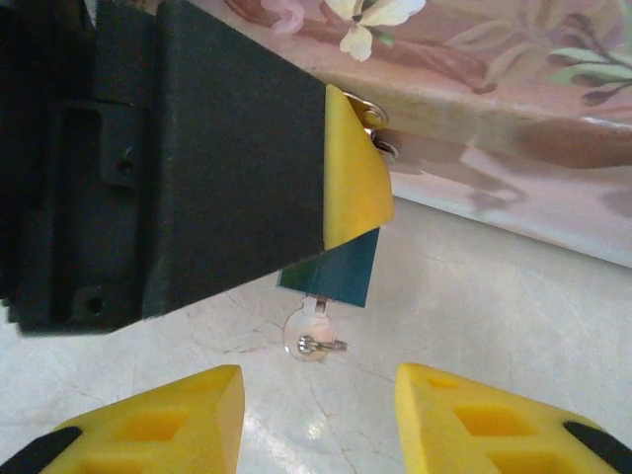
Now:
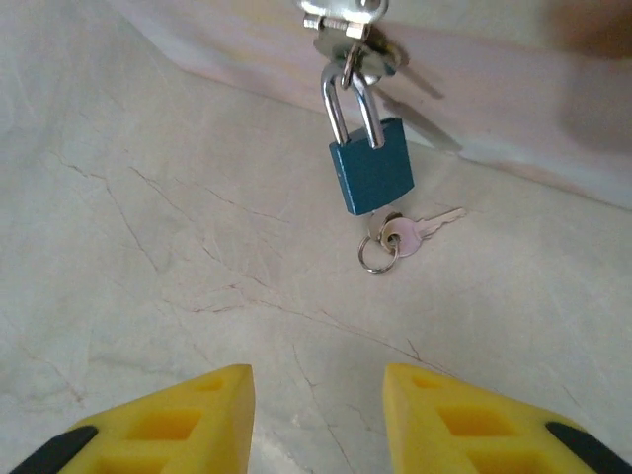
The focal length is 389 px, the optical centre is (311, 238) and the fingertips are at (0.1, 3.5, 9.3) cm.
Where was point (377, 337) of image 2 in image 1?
[382, 373]
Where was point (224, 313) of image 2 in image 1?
[249, 353]
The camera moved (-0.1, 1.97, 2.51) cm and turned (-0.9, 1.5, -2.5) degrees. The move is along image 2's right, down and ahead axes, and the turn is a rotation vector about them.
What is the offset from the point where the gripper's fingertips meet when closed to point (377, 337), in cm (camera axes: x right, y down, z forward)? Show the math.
Same point in image 1: (382, 373)
Lens distortion: small
With the camera's turn undone = (382, 373) rotated by (0.9, -1.5, 2.5) degrees = (365, 368)
Parallax in y = 368 - 337 = 31 px
Pixels from centre = 368 - 238 = 130 px
Depth = (focal length * move down - pixels from centre * move ahead) / parallax = (389 * 1.97 - 130 * 2.51) / 31 = (766.33 - 326.3) / 31 = 440.03 / 31 = 14.2 cm
Right of the camera = (x - centre x) * depth / focal length = (377 - 311) * 14.2 / 389 = 2.4 cm
Down from the camera = (y - centre y) * depth / focal length = (337 - 238) * 14.2 / 389 = 3.6 cm
From the fingertips = (right, down, depth) - fingertips = (2.4, 3.6, 14.2) - (0.1, 3.5, 9.3) = (2.3, 0.1, 4.9) cm
Between the fingers? no
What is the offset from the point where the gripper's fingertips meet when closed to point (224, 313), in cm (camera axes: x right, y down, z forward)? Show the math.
Same point in image 1: (249, 353)
Lens distortion: small
With the camera's turn undone = (249, 353) rotated by (0.9, -1.5, 2.5) degrees = (234, 344)
Parallax in y = 344 - 313 = 31 px
Pixels from centre = 344 - 238 = 106 px
Depth = (focal length * move down - pixels from centre * move ahead) / parallax = (389 * 1.97 - 106 * 2.51) / 31 = (766.33 - 266.06) / 31 = 500.27 / 31 = 16.1 cm
Right of the camera = (x - centre x) * depth / focal length = (224 - 311) * 16.1 / 389 = -3.6 cm
Down from the camera = (y - centre y) * depth / focal length = (313 - 238) * 16.1 / 389 = 3.1 cm
From the fingertips = (right, down, depth) - fingertips = (-3.6, 3.1, 16.1) - (0.1, 3.5, 9.3) = (-3.7, -0.4, 6.8) cm
Between the fingers? no
